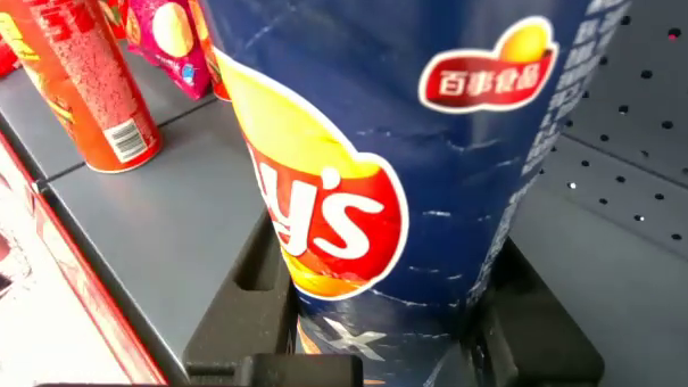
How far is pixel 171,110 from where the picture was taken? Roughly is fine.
Approximately 39 cm.
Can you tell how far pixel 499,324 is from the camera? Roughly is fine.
Approximately 8 cm.
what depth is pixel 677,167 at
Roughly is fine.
Approximately 24 cm.
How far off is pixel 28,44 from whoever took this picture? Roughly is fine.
Approximately 23 cm.
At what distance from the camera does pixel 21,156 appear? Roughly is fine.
Approximately 34 cm.
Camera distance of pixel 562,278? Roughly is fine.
Approximately 26 cm.
